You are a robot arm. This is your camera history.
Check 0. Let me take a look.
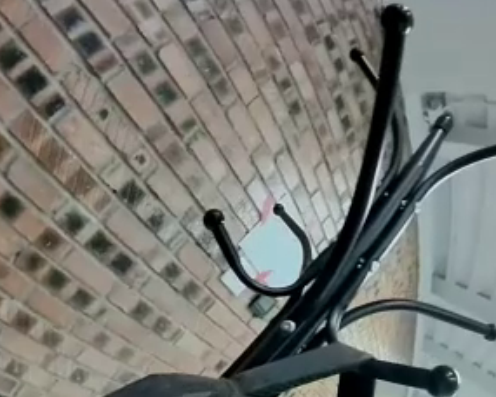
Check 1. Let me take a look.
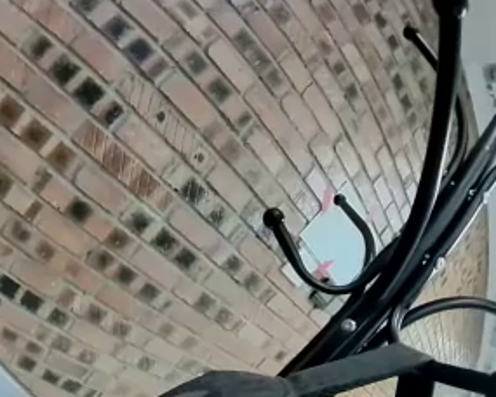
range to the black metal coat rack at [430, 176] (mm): 172
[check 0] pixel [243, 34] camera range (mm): 605
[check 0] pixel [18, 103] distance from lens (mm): 373
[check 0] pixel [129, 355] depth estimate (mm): 544
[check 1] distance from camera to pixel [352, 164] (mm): 718
